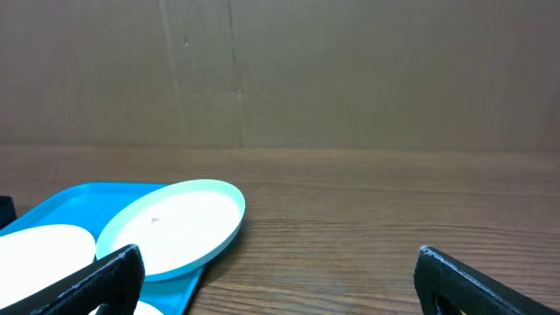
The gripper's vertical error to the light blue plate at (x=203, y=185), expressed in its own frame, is 0.151 m down.
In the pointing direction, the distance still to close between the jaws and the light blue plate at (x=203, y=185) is 0.308 m.
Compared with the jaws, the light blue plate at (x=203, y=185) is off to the left.
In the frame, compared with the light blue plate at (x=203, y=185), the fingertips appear lower.
